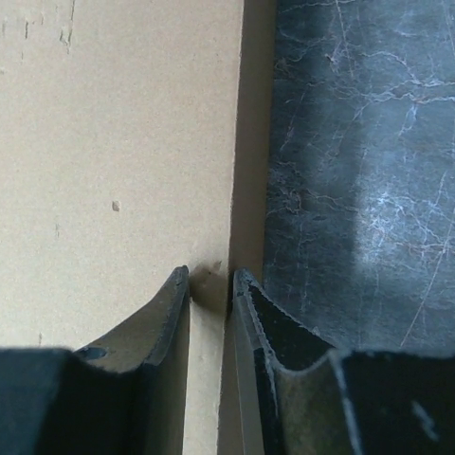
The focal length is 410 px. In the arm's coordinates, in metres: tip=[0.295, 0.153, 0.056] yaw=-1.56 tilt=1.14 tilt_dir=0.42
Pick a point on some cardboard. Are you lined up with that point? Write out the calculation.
Cardboard: at (86, 127)
Going straight down, the gripper lands at: (212, 274)
Offset right in the picture ≈ -0.054 m
Offset up in the picture ≈ 0.063 m
Picture right, in the arm's axes = (cos(yaw), sin(yaw)) = (cos(-1.56), sin(-1.56)) = (0.011, -1.000)
Picture up, in the arm's axes = (-sin(yaw), cos(yaw)) = (1.000, 0.011)
Move = offset right * picture right + offset up * picture up = -0.054 * (0.011, -1.000) + 0.063 * (1.000, 0.011) = (0.062, 0.055) m
Target = tip + move = (0.295, 0.153) + (0.062, 0.055) = (0.357, 0.208) m
Length of the move = sqrt(0.062^2 + 0.055^2) = 0.083 m
Lined up (within 0.02 m)? 0.083 >= 0.02, so no
